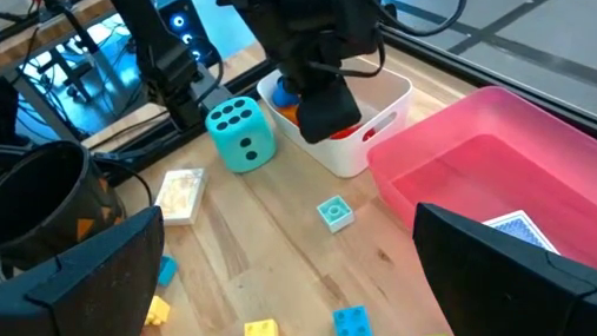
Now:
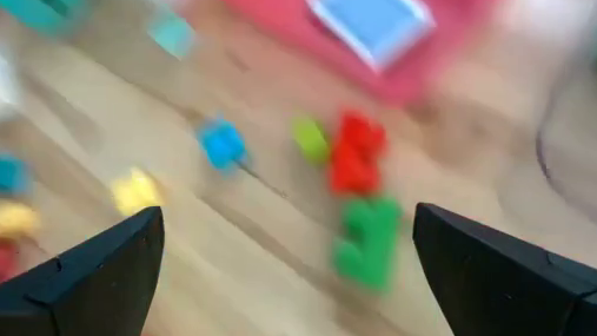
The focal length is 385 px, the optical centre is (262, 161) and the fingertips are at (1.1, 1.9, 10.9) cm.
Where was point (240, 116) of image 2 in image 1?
[374, 304]
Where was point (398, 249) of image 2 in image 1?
out of view
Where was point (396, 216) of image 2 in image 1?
out of view
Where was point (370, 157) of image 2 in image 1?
out of view
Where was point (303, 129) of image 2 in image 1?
out of view
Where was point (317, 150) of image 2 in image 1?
out of view
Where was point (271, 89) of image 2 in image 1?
[409, 291]
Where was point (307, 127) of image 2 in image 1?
out of view
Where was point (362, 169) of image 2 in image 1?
out of view
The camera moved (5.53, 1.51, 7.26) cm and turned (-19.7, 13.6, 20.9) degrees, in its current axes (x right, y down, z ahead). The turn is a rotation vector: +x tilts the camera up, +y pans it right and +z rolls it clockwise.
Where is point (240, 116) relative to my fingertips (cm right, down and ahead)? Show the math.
Same point in image 1: (374, 304)
Lens distortion: small
With the camera's turn undone = (374, 304) rotated by (19.7, -13.6, -20.9) degrees = (294, 136)
Parallax in x = 294 - 240 = 54 px
Pixels from centre = 294 - 262 = 32 px
Depth = (focal length · move right - pixels from centre · move ahead) / parallax = (385 · 5.53 - 32 · 7.26) / 54 = (2129.05 - 232.32) / 54 = 1896.73 / 54 = 35.1 cm
Right of the camera = (x - centre x) · depth / focal length = (240 - 262) · 35.1 / 385 = -2.0 cm
Down from the camera = (y - centre y) · depth / focal length = (116 - 161) · 35.1 / 385 = -4.1 cm
Offset = (right, down, depth) - fingertips = (-2.0, -4.1, 35.1) - (1.1, 1.9, 10.9) = (-3.1, -6.0, 24.2) cm
Between the fingers? no
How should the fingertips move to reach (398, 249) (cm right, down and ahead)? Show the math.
Same point in image 1: out of view, so can't triangulate
Depth by eye ≈ 29.1 cm
Right of the camera = (x - centre x) · depth / focal length = (398 - 262) · 29.1 / 385 = 10.3 cm
Down from the camera = (y - centre y) · depth / focal length = (249 - 161) · 29.1 / 385 = 6.7 cm
Offset = (right, down, depth) - fingertips = (10.3, 6.7, 29.1) - (1.1, 1.9, 10.9) = (9.2, 4.8, 18.2) cm
Between the fingers? no
